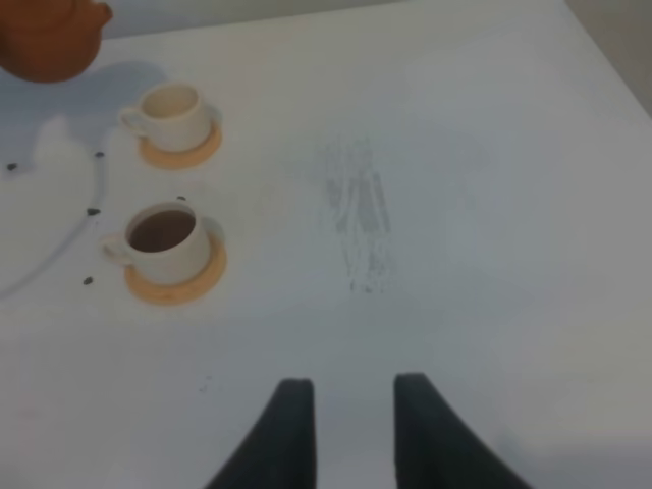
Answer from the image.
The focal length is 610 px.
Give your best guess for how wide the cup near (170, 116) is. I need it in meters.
0.06
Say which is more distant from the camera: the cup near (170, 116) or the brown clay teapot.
cup
